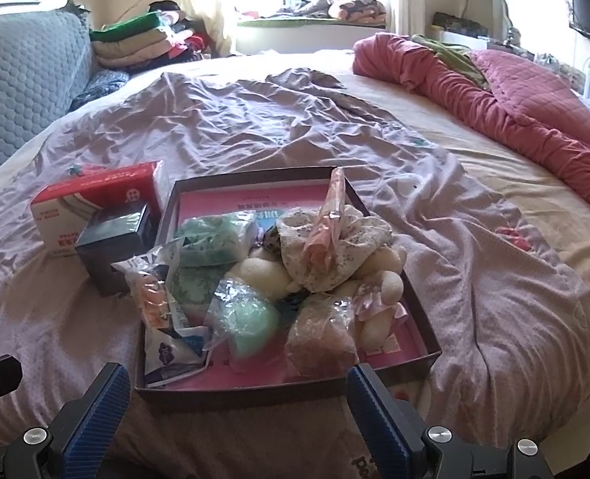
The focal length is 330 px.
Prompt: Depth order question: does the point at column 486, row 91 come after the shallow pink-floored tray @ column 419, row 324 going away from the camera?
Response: Yep.

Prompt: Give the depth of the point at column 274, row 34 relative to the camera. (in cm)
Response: It's roughly 261.9 centimetres from the lens.

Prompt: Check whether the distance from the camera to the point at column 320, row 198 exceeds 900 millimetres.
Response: Nope.

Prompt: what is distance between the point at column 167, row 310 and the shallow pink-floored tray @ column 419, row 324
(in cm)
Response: 20.1 centimetres

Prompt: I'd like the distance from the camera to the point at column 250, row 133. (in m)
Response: Its depth is about 0.628 metres.

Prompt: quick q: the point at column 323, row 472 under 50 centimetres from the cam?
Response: Yep.

